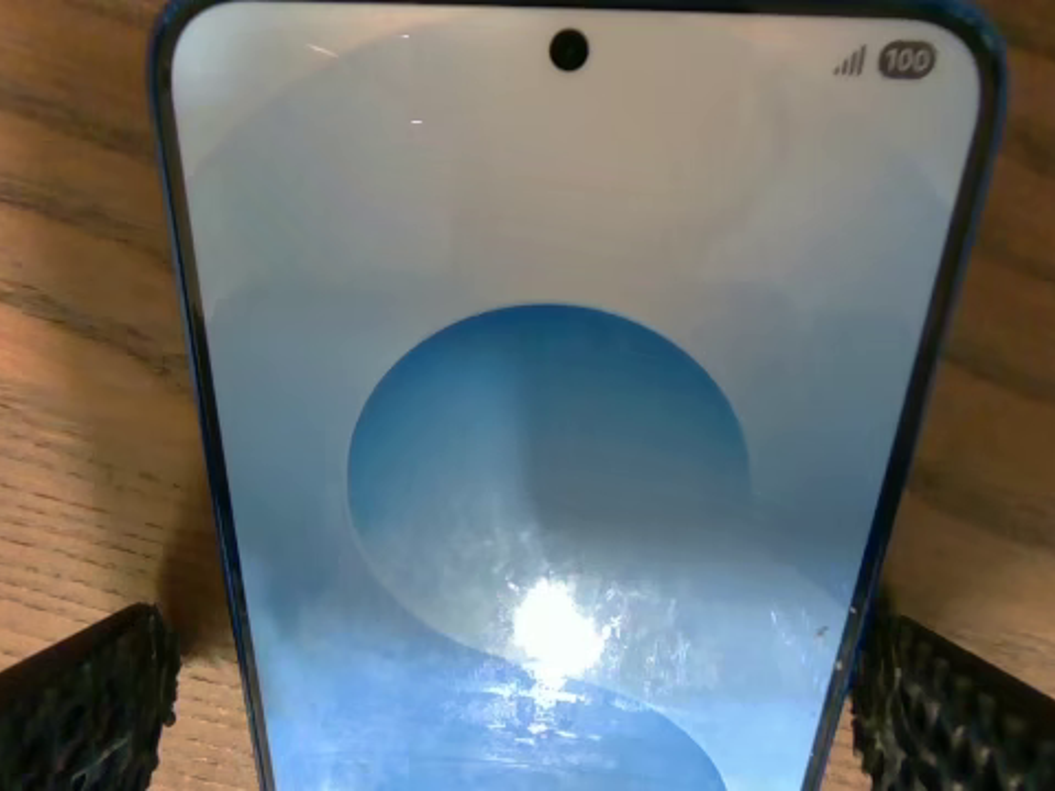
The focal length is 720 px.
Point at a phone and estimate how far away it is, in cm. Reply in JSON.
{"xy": [570, 231], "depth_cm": 6.8}
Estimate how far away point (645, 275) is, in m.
0.069
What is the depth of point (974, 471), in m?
0.086
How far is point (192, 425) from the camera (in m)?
0.086
